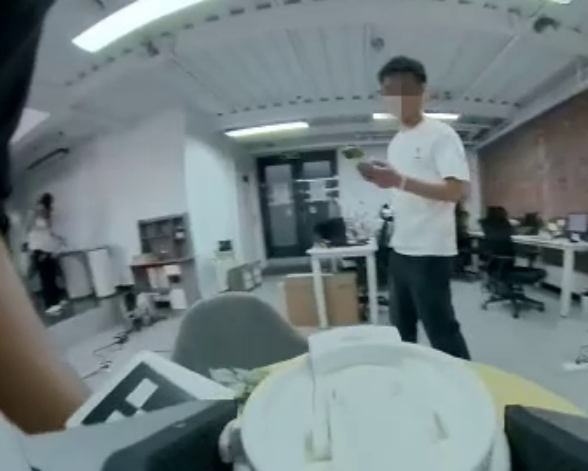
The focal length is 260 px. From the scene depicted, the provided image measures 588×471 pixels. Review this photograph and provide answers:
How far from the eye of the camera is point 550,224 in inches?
91.37

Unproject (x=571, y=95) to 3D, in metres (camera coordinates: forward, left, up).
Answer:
(1.780, -2.863, 1.770)

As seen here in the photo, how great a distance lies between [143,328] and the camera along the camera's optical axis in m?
3.33

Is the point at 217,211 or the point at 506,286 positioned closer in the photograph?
the point at 506,286

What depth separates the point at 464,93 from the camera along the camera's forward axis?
9.379 ft

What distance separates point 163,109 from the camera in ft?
10.84

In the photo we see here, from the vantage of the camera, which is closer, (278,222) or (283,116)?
(283,116)

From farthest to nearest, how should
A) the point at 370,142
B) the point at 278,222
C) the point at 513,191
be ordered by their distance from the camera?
the point at 278,222
the point at 370,142
the point at 513,191

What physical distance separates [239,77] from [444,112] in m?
2.85

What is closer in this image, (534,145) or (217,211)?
(534,145)

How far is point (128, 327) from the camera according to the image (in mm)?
3294

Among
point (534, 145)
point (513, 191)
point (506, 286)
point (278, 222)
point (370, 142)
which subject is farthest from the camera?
point (278, 222)

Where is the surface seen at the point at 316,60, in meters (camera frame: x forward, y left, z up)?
(2.592, -0.145, 1.827)

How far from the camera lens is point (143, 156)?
12.820 ft

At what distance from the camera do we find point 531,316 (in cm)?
186.8

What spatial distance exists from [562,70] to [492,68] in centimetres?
87.3

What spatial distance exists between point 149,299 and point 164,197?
4.553 feet

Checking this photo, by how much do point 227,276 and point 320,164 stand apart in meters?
2.93

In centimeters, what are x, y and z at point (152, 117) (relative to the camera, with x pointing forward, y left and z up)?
(346.3, 191.9, 156.9)

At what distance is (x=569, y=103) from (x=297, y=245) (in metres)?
5.01

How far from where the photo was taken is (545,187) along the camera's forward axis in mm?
2486

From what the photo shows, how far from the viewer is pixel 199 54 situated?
2.36 meters

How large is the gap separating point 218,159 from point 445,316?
178.08 inches
